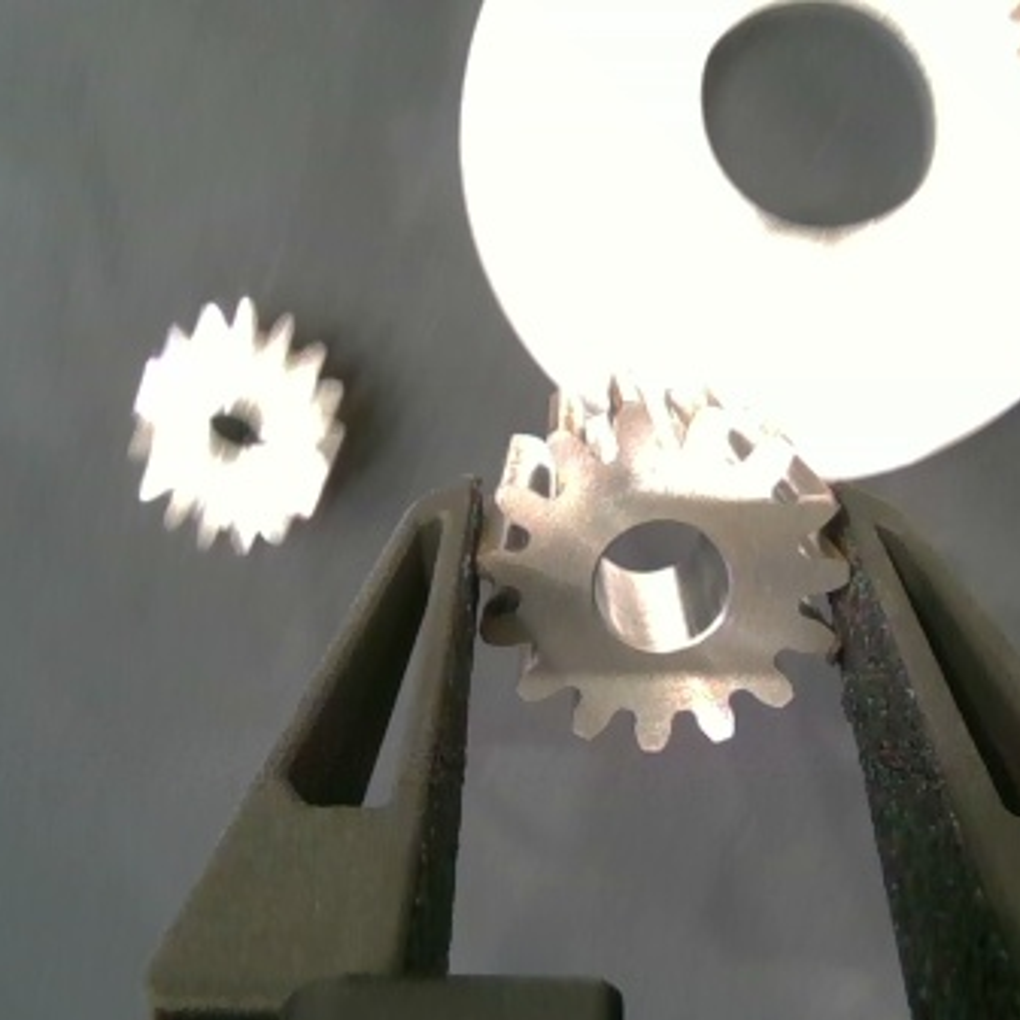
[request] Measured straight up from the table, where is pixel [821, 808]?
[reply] Around 0.0 cm
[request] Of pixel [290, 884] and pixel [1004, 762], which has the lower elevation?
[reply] Pixel [1004, 762]
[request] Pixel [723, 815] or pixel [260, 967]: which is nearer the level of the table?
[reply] Pixel [723, 815]
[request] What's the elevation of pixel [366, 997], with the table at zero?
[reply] Around 16.3 cm
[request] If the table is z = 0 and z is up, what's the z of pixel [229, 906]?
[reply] Around 15.6 cm
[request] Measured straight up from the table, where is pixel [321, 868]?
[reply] Around 15.3 cm
